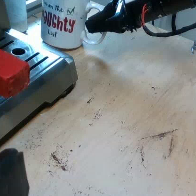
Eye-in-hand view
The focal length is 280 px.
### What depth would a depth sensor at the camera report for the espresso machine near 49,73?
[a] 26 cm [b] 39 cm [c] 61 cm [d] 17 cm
[b]

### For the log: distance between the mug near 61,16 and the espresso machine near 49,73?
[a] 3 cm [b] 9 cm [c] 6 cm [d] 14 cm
[d]

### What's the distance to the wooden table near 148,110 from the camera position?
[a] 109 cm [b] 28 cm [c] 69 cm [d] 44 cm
[d]

